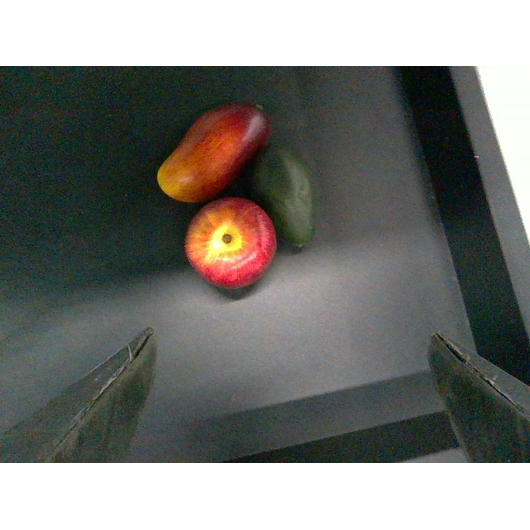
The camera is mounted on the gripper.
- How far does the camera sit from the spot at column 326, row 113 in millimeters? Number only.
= 354
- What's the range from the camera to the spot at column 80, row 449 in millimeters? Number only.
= 65
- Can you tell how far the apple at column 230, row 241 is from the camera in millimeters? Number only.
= 254
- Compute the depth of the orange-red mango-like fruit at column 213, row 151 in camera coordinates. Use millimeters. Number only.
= 278
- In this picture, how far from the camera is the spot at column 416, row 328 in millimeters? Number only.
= 315
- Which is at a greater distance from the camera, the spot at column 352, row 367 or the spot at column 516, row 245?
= spot at column 352, row 367
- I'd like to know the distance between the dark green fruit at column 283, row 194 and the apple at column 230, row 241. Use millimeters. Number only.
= 65
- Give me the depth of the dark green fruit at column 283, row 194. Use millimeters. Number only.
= 278
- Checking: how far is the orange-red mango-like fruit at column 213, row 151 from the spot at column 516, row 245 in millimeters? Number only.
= 247
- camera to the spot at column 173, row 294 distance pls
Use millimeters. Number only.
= 311
